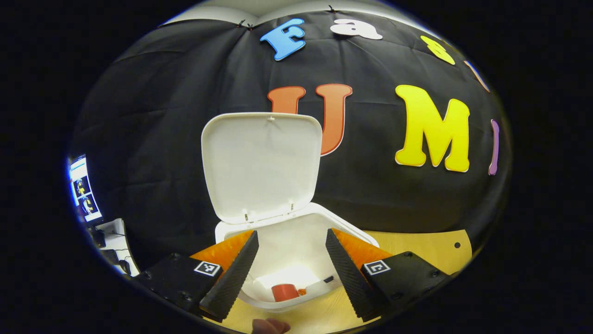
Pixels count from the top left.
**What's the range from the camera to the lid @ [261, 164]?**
0.206 m

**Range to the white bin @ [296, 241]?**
0.289 m

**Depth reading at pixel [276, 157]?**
0.216 m

